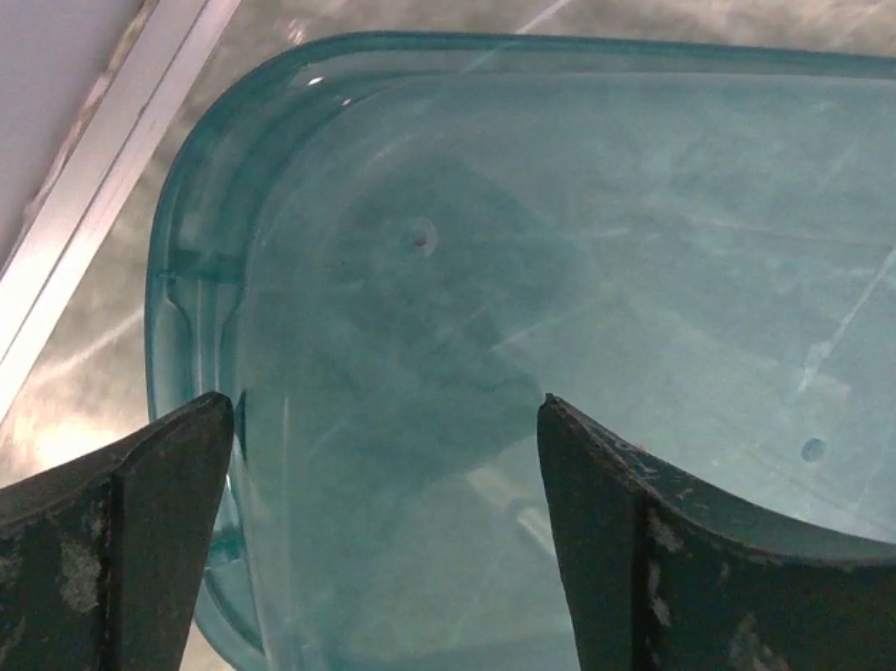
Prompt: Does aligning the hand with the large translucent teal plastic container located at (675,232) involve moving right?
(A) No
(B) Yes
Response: B

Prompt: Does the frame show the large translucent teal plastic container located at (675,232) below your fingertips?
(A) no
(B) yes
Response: A

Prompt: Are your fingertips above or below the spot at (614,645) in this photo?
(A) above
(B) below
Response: A

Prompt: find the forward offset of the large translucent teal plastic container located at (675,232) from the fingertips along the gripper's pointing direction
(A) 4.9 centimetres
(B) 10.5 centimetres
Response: B

